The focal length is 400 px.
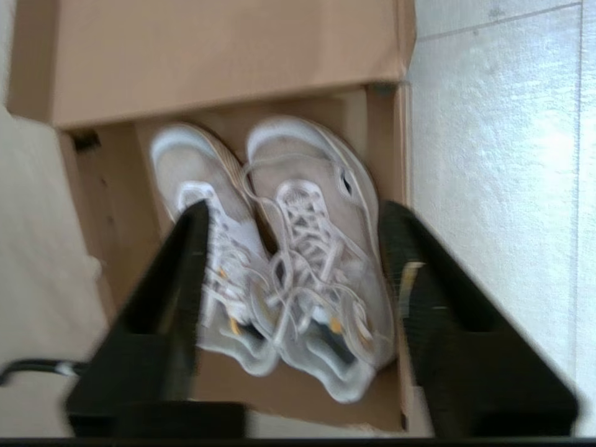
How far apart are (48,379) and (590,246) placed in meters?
0.828

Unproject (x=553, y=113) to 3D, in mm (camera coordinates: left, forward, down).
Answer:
(-213, 354, -92)

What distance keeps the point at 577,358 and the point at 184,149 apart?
42.8cm

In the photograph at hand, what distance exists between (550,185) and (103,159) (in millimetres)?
429

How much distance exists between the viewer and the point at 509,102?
0.362 metres

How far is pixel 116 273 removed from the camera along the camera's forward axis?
1.378 feet

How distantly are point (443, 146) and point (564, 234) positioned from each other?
5.14 inches

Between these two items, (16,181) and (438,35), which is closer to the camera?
(438,35)

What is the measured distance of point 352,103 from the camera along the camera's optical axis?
380 mm

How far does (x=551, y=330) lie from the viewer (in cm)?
40.3

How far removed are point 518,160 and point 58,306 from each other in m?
0.669

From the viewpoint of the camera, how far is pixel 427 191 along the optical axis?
40.2cm

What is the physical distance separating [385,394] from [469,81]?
0.969 feet

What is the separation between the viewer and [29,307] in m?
0.645

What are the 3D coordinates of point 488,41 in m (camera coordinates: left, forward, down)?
(-0.163, 0.357, -0.156)

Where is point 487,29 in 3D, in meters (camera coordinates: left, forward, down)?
(-0.160, 0.355, -0.166)

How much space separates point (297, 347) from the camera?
1.256 feet

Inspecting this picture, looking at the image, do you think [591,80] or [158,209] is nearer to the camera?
[591,80]

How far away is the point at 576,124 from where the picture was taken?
35.1 cm

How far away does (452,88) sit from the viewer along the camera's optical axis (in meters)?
0.374
